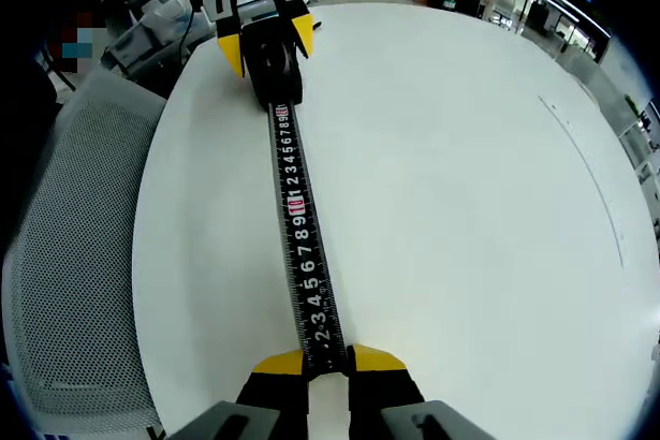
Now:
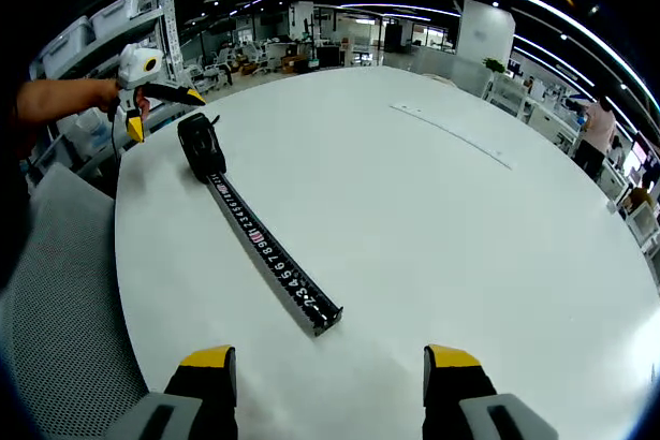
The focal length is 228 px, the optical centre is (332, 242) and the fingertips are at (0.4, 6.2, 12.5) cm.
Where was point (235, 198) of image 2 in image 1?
[295, 142]
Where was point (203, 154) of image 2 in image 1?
[274, 72]
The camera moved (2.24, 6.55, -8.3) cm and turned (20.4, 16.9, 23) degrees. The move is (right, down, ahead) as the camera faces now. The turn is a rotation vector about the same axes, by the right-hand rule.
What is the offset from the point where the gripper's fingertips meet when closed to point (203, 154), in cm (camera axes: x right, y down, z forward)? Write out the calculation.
Match in image 1: (274, 72)
Lens distortion: significant, but it mostly cancels in the depth
With the camera's turn undone = (274, 72) rotated by (-20.4, -16.9, -23) degrees = (163, 204)
Parallax in y = 204 - 154 = 50 px
Pixels from centre = 204 - 242 = -38 px
Depth = (focal length * move down - pixels from centre * move ahead) / parallax = (228 * 6.55 - (-38) * (-8.3)) / 50 = (1493.4 - 315.4) / 50 = 1178 / 50 = 23.6 cm
Right of the camera ~ -16.1 cm
Down from the camera ~ -11.1 cm
From the fingertips = (right, down, depth) - fingertips = (-16.1, -11.1, 23.6) - (0.4, 6.2, 12.5) = (-16.5, -17.3, 11.1) cm
Between the fingers? no
